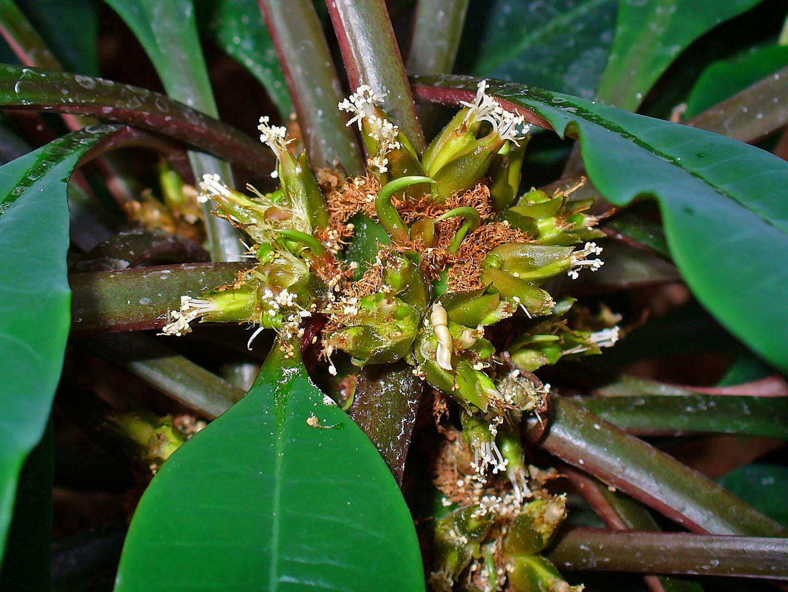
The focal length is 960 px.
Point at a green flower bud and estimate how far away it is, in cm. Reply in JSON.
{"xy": [541, 260], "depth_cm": 17.7}
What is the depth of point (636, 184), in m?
0.14
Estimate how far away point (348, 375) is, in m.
0.20
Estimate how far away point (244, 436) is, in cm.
15.3
